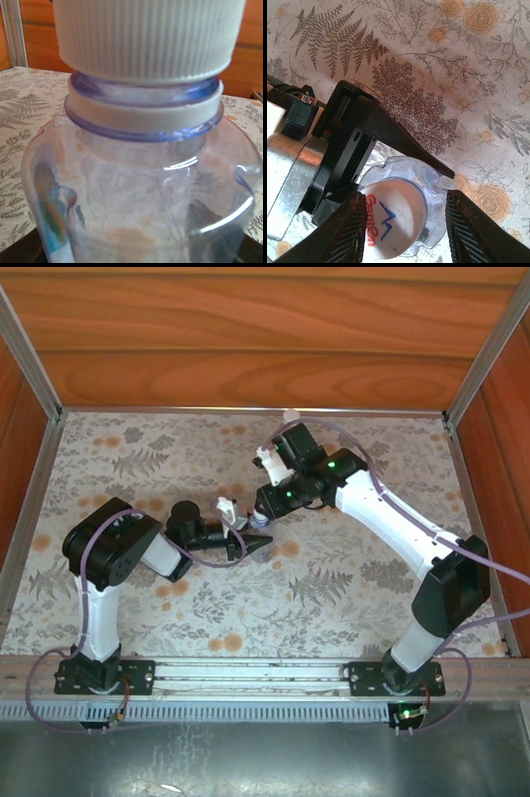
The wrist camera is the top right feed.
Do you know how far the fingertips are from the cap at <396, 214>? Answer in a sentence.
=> The separation between the fingertips and the cap at <396, 214> measures 1.3 centimetres.
